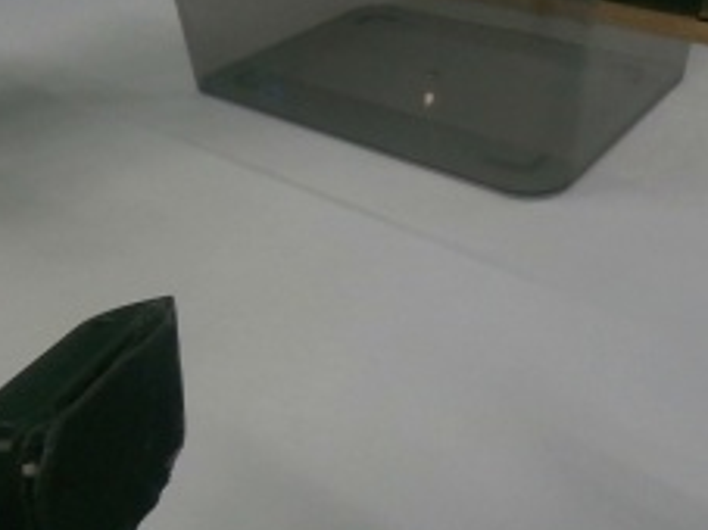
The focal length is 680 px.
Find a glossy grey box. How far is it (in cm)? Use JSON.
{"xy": [413, 38], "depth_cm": 26.4}
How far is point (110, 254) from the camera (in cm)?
26.3
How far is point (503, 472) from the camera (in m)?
0.179
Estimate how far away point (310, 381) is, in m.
0.207
